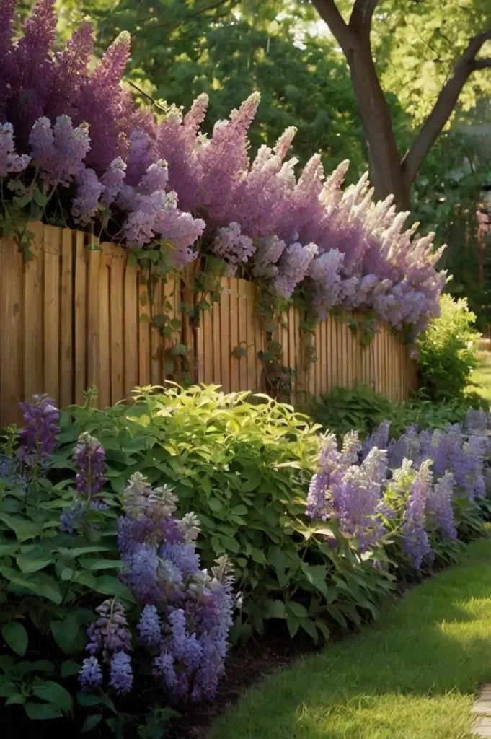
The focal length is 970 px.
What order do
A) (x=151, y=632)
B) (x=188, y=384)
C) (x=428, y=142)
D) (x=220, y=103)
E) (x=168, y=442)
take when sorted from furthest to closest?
(x=220, y=103), (x=428, y=142), (x=188, y=384), (x=168, y=442), (x=151, y=632)

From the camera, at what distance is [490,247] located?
126 feet

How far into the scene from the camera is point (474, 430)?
9305mm

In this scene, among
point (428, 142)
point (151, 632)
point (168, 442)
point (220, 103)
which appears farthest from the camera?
point (220, 103)

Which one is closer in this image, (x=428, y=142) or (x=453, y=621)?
(x=453, y=621)

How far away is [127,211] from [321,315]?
3058mm

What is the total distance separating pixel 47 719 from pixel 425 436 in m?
4.57

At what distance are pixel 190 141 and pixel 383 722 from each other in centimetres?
422

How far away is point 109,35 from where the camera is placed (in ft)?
69.4

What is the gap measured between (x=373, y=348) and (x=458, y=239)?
92.7 feet

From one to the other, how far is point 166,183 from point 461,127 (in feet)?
110

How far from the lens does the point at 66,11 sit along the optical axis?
67.6ft

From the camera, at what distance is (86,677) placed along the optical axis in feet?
9.29

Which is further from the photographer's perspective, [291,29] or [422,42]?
[291,29]

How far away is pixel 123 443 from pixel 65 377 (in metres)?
1.49

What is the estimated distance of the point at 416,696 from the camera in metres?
3.43

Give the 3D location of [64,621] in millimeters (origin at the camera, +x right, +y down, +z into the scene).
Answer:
(-553, 768, 2957)

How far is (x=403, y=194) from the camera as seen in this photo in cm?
1616

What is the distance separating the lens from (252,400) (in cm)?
734

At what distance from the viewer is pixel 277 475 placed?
432 centimetres

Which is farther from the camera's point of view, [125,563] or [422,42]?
[422,42]

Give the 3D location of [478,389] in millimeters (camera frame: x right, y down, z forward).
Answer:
(4647, 396, 19312)

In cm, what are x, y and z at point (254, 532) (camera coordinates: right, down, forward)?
(4, 70, 416)
